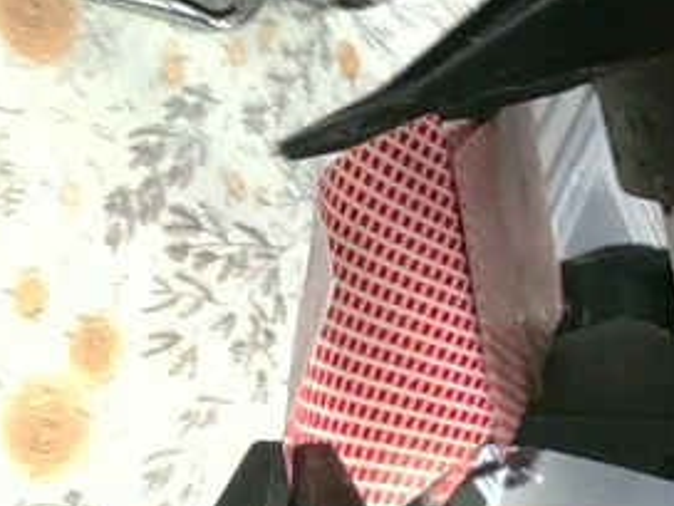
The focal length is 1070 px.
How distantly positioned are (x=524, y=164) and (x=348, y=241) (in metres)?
0.074

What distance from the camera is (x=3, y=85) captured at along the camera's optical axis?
424 millimetres

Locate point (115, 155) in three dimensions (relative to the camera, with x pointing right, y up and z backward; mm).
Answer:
(-97, 42, -465)

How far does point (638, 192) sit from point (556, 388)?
53 mm

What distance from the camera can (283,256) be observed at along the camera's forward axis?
0.543 m

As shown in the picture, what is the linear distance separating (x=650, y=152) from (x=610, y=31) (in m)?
0.059

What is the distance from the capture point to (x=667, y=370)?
236 mm

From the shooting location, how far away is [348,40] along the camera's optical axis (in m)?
0.614

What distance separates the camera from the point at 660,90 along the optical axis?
0.766 ft

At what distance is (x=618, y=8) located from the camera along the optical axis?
193mm

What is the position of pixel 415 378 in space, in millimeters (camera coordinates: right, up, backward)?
(14, -23, -195)

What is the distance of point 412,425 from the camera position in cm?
19.4

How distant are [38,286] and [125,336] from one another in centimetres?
4.7

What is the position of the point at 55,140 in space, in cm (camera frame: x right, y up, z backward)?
(-11.6, 4.6, -44.1)

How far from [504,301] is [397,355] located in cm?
4.1

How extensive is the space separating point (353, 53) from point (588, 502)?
0.367 meters

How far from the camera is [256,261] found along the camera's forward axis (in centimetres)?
52.7

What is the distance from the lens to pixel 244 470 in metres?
0.126
